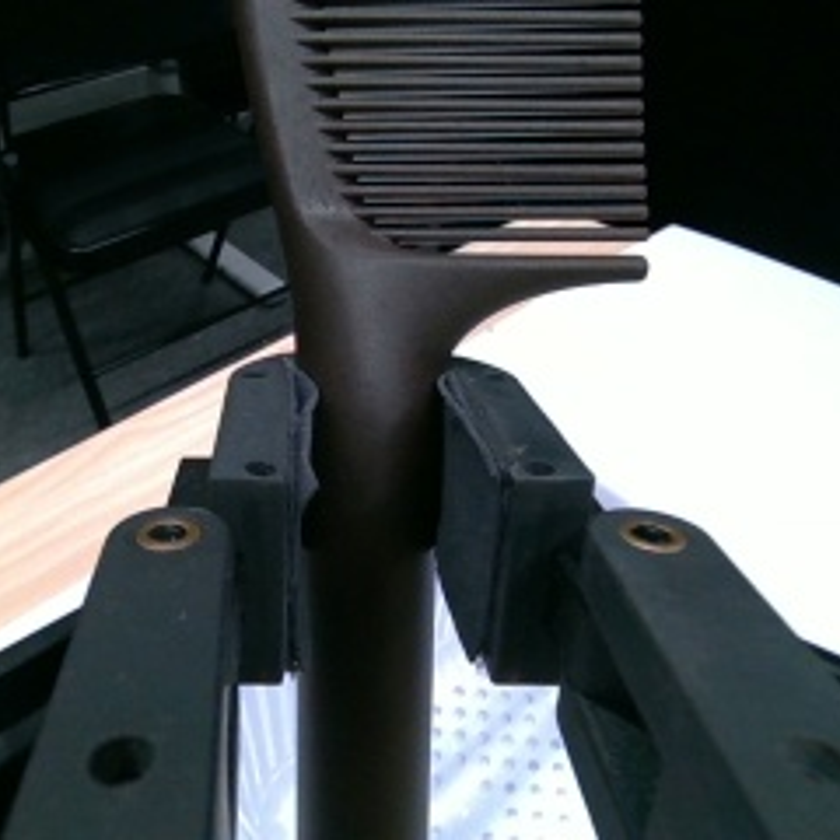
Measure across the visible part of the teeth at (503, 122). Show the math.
Physical span ≈ 4.3 cm
Opposite edges: (320, 128), (638, 118)
Span in the image = √((638 - 320)² + (128 - 118)²) = 318 px
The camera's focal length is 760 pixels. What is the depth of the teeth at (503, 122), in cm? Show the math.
Depth = focal length × physical span / span in the image = 760 × 4.3 / 318 = 10.3 cm
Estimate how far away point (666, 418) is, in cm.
38.1
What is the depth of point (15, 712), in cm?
6.9
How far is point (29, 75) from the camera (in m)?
0.883
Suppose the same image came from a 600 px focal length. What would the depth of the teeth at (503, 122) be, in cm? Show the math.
Depth = focal length × physical span / span in the image = 600 × 4.3 / 318 = 8.1 cm
